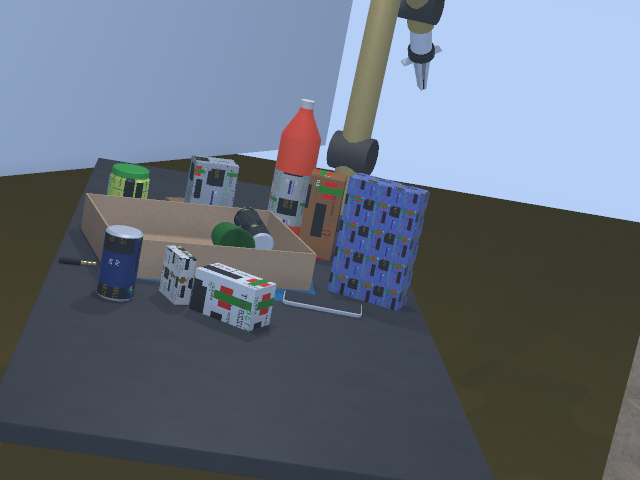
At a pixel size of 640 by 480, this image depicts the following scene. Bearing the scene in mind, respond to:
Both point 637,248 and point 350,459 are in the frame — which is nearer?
point 350,459

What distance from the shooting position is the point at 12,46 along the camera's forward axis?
5671 millimetres

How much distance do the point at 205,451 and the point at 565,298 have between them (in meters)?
3.985

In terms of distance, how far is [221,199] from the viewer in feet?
9.422

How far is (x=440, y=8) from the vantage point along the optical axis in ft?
10.836

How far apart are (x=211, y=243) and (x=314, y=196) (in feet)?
0.780

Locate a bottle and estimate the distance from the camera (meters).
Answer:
(295, 166), 2.901 meters

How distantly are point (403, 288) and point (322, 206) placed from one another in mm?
321

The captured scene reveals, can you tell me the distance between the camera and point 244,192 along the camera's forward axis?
333.6cm

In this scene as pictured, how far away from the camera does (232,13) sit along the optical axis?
6.835 metres

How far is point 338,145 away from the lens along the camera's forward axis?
122.31 inches

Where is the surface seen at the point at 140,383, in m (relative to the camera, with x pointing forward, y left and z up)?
(2.020, 0.269, -0.215)

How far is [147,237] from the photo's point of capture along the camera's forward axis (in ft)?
9.099

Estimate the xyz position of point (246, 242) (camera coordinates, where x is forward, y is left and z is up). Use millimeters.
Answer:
(2715, 148, -5)

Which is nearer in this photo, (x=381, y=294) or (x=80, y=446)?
(x=80, y=446)

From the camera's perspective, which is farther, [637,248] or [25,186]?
[637,248]

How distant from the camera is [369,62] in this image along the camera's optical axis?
306.5 centimetres

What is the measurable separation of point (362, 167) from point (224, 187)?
38.2cm
